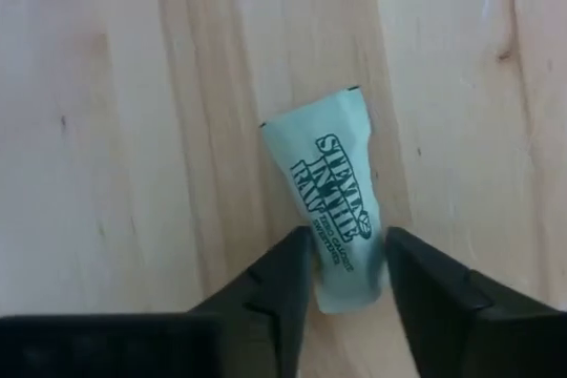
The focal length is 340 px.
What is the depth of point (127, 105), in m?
0.107
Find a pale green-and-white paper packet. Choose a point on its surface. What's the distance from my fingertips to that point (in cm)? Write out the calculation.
Where the fingertips would meet: pixel (356, 245), depth ≈ 10.9 cm
Pale green-and-white paper packet: pixel (333, 208), depth ≈ 9.9 cm
Forward = object depth − fingertip depth = 9.9 − 10.9 = -1.0 cm
Right of the fingertips ≈ -0.8 cm
Down from the fingertips ≈ -1.2 cm
Total distance = √(forward² + right² + down²) = √((-1.0)² + (-0.8)² + (-1.2)²) = 1.8 cm
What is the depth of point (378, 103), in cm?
11.0
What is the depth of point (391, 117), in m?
0.110
